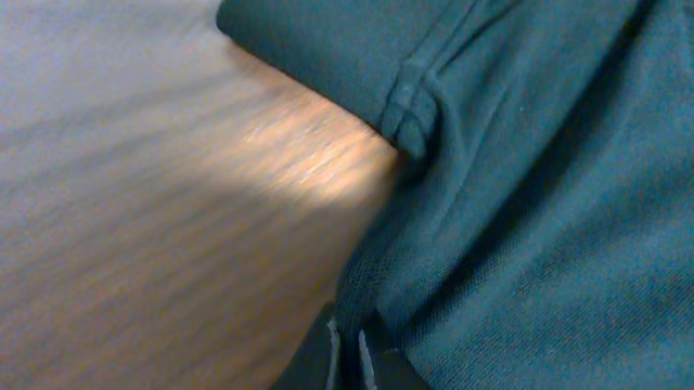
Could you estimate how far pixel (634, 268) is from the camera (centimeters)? 11.7 cm
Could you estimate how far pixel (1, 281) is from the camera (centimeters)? 8.8 cm
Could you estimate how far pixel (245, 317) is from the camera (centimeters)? 9.6 cm
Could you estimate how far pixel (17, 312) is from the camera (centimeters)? 8.7 cm
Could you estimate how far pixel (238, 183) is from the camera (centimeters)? 10.4 cm
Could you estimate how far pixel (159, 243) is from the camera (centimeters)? 9.6 cm
